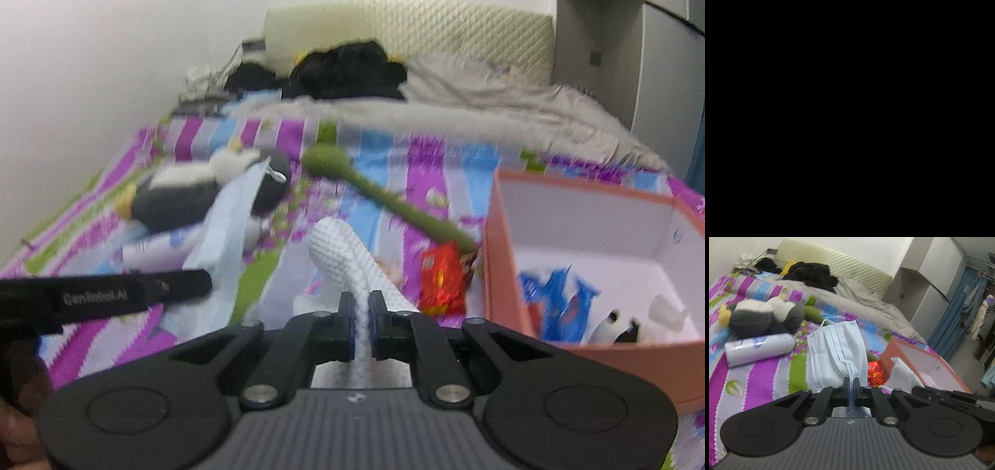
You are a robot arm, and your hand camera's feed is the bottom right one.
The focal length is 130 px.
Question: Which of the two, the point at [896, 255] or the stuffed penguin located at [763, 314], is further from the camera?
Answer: point at [896, 255]

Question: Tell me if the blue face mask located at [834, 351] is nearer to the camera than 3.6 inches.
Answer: no

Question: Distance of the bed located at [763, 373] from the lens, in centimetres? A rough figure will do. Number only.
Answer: 27

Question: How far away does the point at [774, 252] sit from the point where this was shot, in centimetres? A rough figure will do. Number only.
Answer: 135

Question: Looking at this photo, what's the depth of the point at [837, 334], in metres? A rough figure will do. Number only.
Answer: 0.20

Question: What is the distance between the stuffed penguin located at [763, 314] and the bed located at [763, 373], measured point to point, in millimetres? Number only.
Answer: 177

